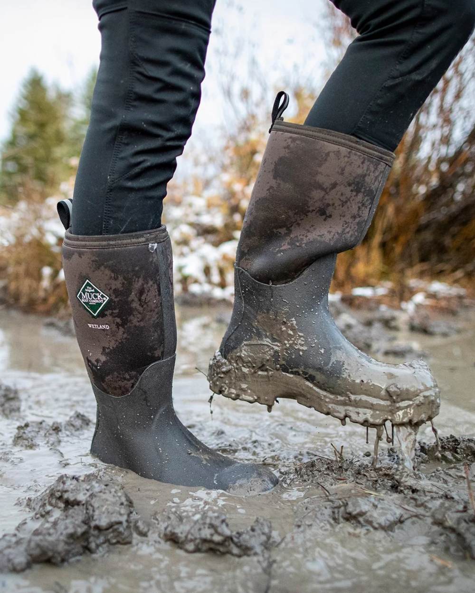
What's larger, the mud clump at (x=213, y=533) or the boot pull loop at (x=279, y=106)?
mud clump
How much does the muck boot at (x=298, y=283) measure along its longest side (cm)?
43
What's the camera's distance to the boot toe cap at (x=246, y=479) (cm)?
119
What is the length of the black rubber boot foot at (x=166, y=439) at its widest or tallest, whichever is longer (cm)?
28
